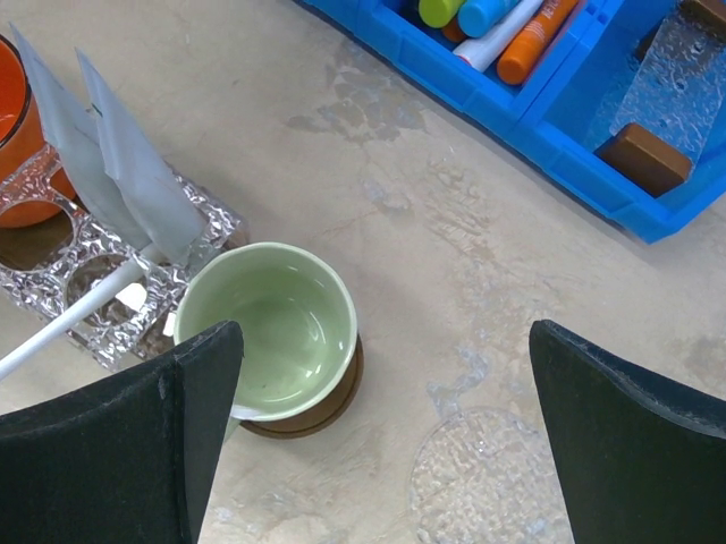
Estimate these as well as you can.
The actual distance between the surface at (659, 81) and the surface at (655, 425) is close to 40.9 cm.
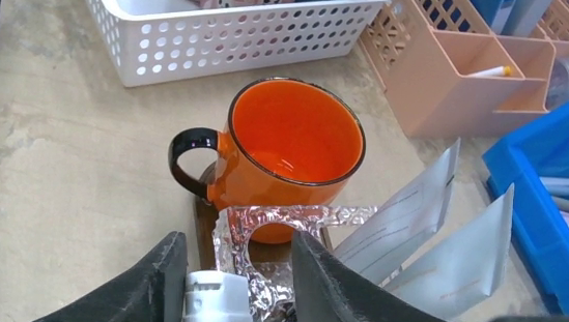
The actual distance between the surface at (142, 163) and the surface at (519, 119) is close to 40.9 cm.
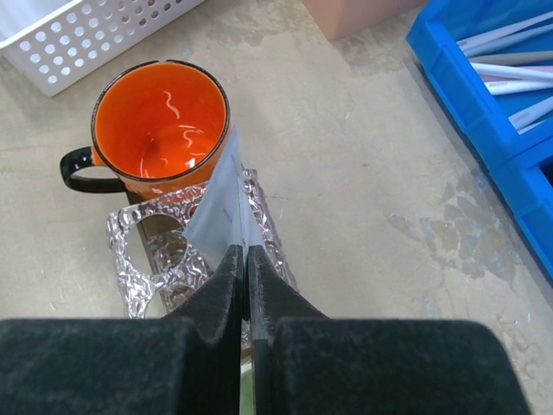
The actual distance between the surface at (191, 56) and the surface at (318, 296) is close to 26.9 cm.
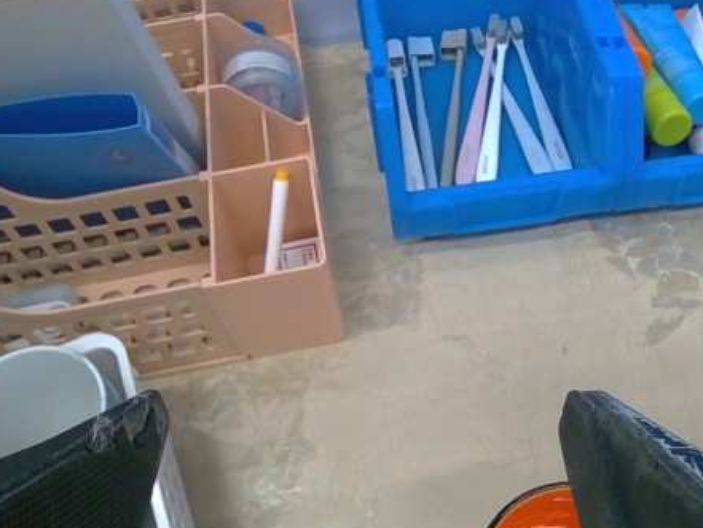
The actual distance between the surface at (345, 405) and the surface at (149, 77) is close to 22.0 cm.
